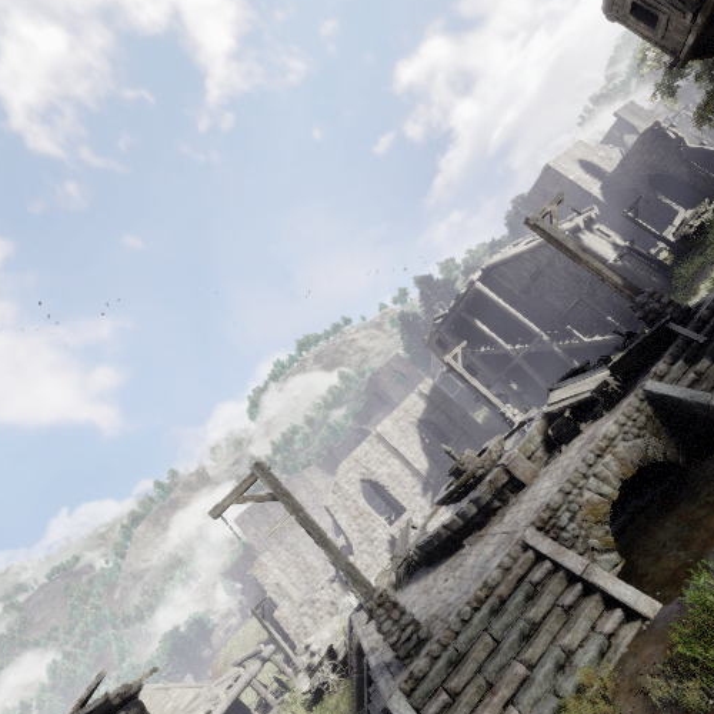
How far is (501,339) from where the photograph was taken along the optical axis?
3287 cm

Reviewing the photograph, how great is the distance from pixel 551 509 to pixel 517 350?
2244 centimetres

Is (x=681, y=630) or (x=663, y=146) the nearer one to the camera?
(x=681, y=630)

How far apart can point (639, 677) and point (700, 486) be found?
408cm

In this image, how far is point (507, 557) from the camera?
8655mm

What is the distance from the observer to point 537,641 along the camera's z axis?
7.45 metres

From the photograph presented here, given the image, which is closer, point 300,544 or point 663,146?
point 663,146

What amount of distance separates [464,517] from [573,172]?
36.6m

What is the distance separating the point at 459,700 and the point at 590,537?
378 cm

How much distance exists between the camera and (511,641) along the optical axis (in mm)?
7592

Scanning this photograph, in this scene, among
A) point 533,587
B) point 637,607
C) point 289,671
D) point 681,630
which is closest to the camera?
point 681,630

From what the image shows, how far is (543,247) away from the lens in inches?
1137

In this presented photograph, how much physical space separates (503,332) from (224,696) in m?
27.6

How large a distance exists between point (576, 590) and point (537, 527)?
51.6 inches

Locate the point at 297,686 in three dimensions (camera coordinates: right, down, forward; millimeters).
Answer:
(-2567, 14120, 19533)

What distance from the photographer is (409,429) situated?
36.6 metres

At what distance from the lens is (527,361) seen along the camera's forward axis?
1281 inches

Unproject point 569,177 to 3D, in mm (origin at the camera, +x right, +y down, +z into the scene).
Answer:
(17373, -14734, 38435)

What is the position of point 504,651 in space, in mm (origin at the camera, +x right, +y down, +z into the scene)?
(2377, 4771, 7528)

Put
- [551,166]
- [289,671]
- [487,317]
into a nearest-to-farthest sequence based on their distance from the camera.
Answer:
[289,671] < [487,317] < [551,166]

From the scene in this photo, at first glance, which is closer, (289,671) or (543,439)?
(543,439)

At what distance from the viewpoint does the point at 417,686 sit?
305 inches

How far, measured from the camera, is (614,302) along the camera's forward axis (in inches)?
1079
